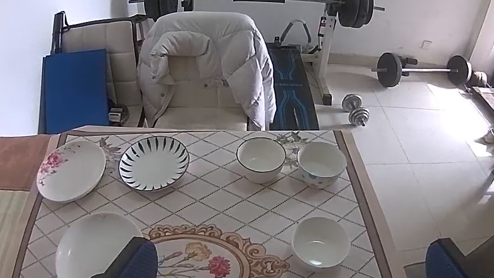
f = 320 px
As a diptych made by cutting this image in two, which panel omits the black-striped plate at column 154, row 164, right or left?
Right

Seen through the back of a slide of this image, which side holds the black-striped plate at column 154, row 164, left or right?
Right

Is the left half of the image free of the pink-flower plate at column 70, row 170?
No

Suppose you trimmed away the right half of the picture. Would most of the white plate at column 98, row 253 remain?
Yes

